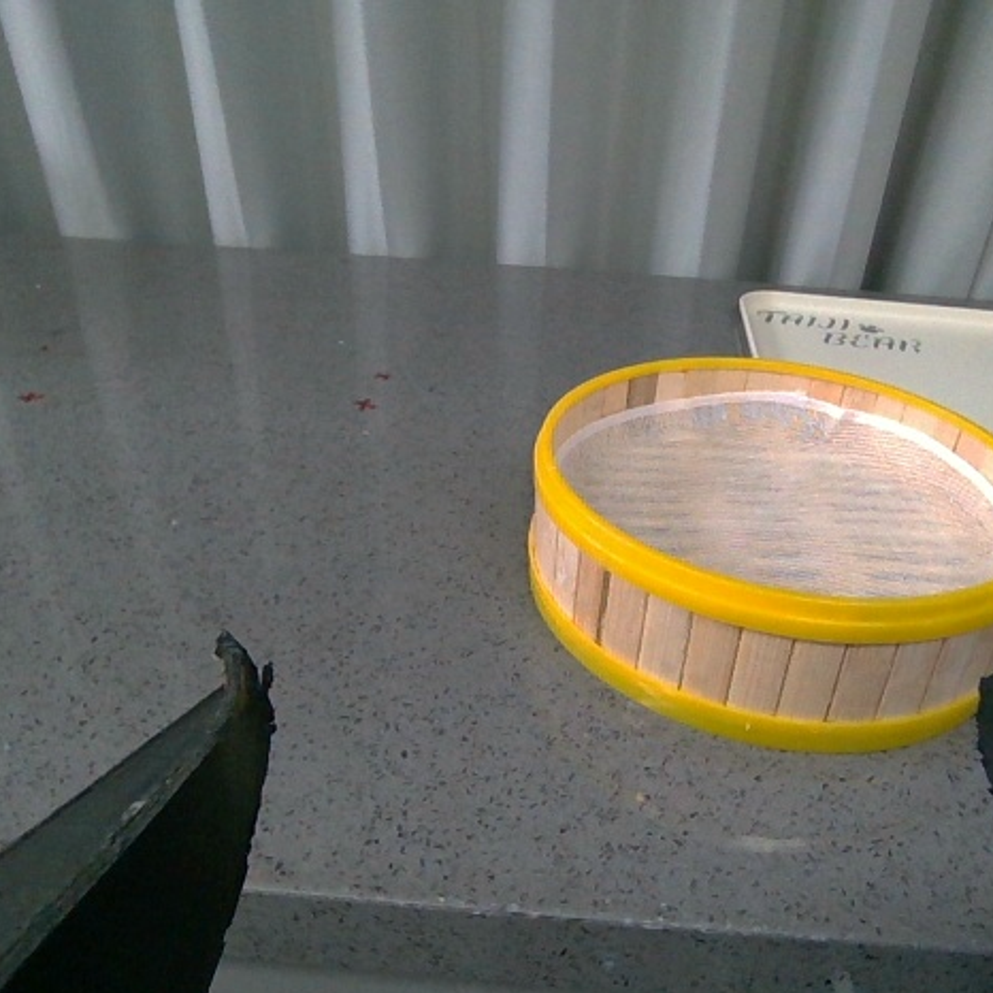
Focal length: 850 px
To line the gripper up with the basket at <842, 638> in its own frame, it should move 9.2 centimetres to the right and 10.4 centimetres down.
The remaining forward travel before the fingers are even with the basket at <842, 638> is 14.7 centimetres.
